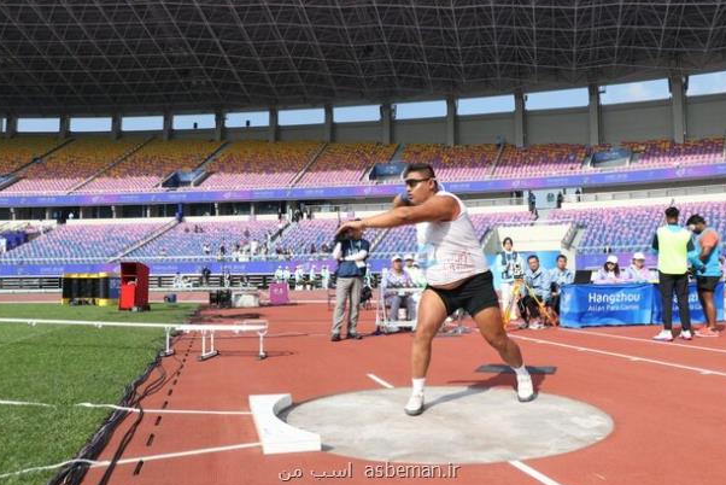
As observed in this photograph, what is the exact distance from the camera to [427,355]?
16.9ft

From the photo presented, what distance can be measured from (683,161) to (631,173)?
3.25 m

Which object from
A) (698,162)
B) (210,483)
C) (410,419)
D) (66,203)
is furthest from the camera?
(66,203)

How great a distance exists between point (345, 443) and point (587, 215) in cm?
3711

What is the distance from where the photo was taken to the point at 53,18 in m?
40.3

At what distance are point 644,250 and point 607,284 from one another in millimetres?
19889

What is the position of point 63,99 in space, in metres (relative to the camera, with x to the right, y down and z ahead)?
(-25.84, -12.33, 54.63)

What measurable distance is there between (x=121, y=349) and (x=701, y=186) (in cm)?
3914

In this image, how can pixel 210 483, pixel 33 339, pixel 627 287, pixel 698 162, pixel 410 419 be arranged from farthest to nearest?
1. pixel 698 162
2. pixel 627 287
3. pixel 33 339
4. pixel 410 419
5. pixel 210 483

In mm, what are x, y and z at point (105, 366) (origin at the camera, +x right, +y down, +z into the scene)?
(-3096, 1487, 7612)

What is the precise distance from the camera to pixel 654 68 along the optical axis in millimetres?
41628

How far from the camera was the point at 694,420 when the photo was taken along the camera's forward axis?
476 cm

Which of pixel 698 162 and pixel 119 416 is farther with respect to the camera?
pixel 698 162

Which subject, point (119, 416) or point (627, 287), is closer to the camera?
point (119, 416)

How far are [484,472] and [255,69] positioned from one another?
4558 cm

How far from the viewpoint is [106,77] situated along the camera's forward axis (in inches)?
1940

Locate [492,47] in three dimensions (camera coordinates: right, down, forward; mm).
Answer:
(8338, -12522, 40453)

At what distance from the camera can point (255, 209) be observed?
4943 cm

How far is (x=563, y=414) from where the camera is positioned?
488 cm

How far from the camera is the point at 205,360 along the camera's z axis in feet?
28.6

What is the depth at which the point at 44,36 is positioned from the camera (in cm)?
4283

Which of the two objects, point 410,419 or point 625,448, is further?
point 410,419

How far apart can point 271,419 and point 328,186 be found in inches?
1641
